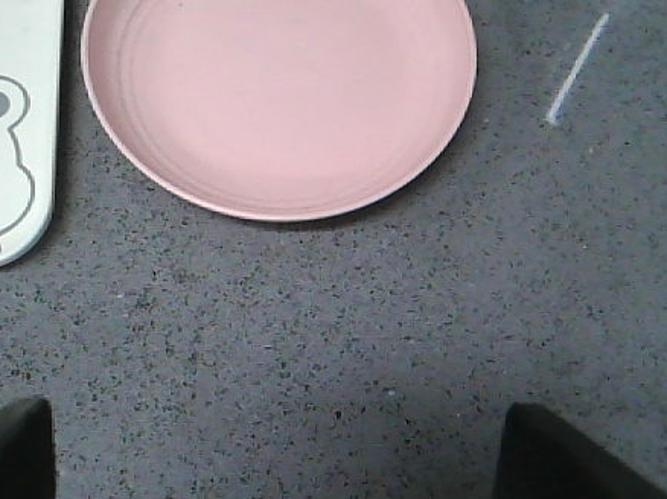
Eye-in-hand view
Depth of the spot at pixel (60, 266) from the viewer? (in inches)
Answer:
That's 14.1 inches.
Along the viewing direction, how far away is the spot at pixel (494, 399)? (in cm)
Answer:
About 35.1 centimeters.
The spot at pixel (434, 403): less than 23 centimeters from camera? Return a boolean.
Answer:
False
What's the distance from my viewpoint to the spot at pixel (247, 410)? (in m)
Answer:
I'd say 0.339 meters.
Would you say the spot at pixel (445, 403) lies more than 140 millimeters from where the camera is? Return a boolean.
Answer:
True
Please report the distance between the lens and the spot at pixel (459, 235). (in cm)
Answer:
Around 38.2 centimeters.
